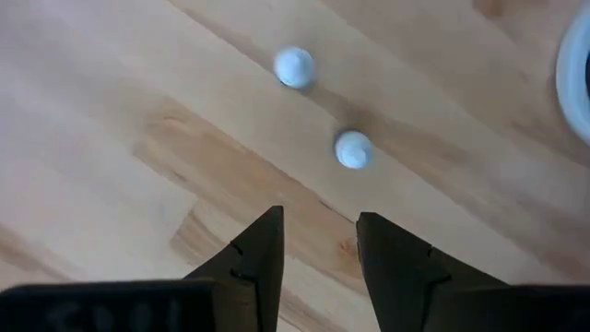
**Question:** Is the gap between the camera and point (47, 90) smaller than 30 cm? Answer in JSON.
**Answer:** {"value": true}

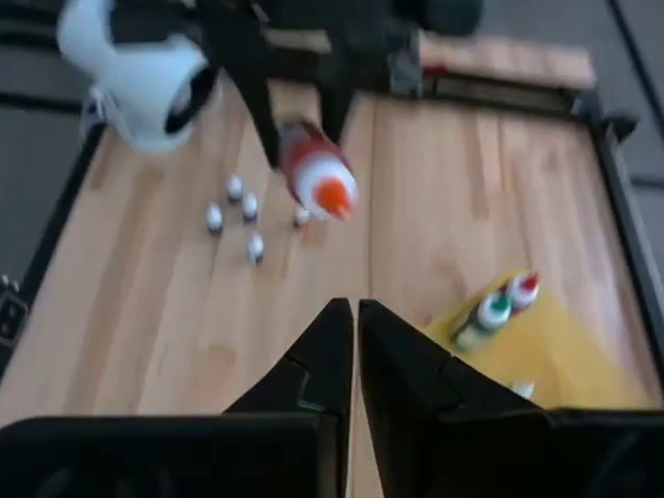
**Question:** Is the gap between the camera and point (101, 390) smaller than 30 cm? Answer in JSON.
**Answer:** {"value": false}

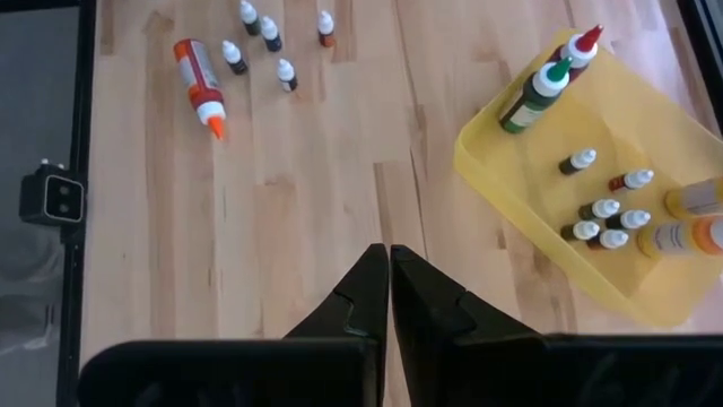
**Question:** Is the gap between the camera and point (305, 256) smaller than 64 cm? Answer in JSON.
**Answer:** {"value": true}

